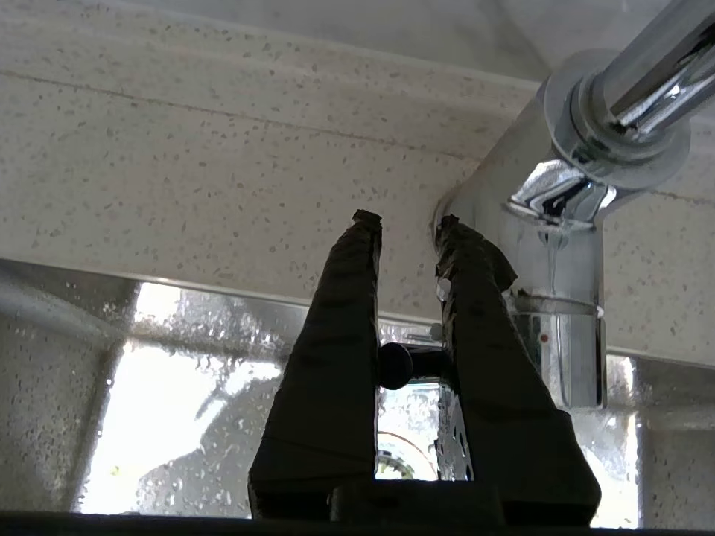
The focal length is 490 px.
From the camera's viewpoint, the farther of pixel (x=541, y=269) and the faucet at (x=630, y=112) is pixel (x=541, y=269).
